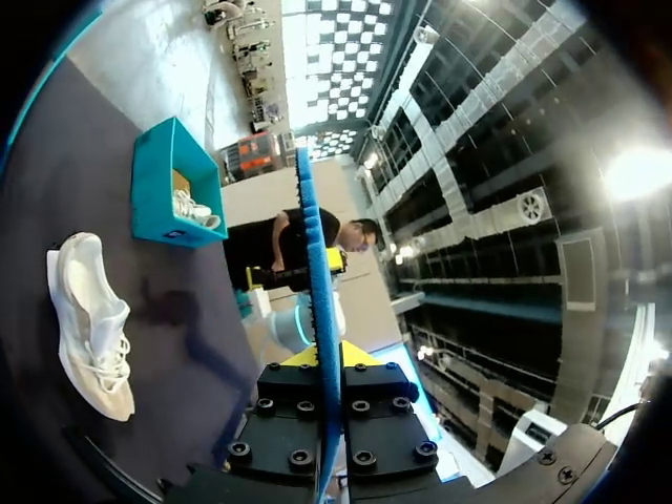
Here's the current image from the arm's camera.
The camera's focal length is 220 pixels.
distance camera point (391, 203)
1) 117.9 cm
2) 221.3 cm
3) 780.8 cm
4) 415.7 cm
3
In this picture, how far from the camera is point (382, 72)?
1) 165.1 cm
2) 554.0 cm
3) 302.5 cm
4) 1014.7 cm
2
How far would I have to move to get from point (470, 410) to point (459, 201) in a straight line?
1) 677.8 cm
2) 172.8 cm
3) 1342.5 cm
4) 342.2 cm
1
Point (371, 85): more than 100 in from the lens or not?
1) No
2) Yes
2
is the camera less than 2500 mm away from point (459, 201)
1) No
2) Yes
1
